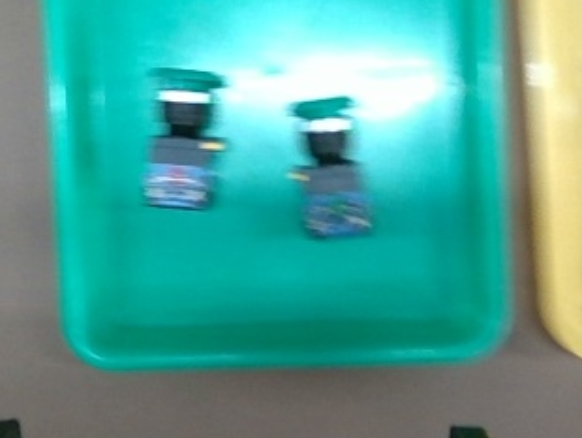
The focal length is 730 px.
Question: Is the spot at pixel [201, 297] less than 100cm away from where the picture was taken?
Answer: yes

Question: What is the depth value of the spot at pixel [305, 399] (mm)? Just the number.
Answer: 442

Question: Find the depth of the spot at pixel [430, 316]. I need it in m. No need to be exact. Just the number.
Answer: 0.43

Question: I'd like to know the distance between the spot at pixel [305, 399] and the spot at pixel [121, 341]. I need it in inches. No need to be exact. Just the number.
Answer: 5

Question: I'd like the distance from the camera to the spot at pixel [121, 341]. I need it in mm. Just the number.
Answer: 432

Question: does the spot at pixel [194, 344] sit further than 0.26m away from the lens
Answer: yes

